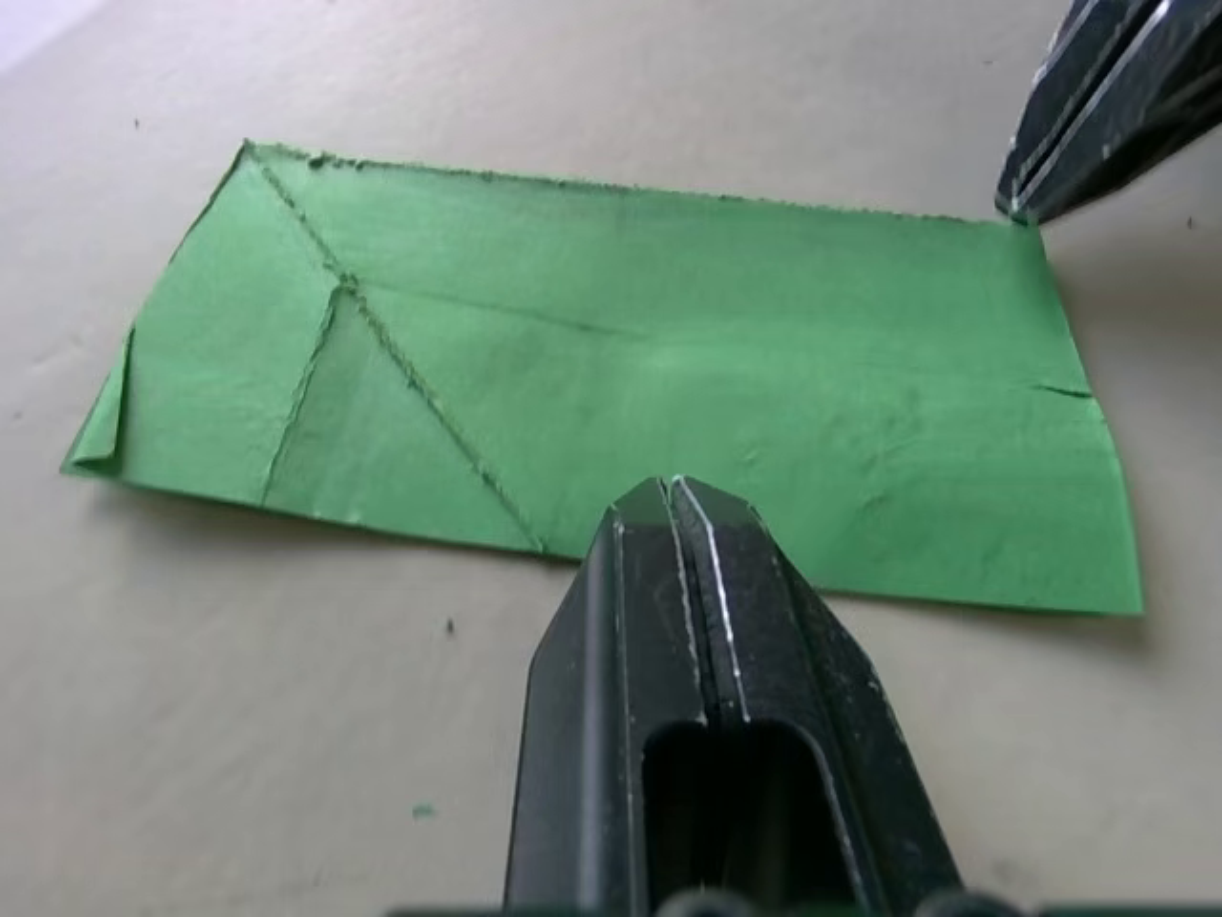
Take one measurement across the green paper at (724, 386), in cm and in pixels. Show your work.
Actual size ≈ 15.2 cm
Edge pixels: (134, 323), (1106, 427)
Apparent size = √((1106 - 134)² + (427 - 323)²) = 978 px
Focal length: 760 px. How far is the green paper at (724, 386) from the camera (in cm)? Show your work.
Depth = focal length × actual size / apparent size = 760 × 15.2 / 978 = 11.8 cm
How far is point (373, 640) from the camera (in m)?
0.095
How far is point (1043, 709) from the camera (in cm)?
9.2
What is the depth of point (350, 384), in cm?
11.3
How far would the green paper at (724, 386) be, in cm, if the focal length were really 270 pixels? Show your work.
Depth = focal length × actual size / apparent size = 270 × 15.2 / 978 = 4.2 cm
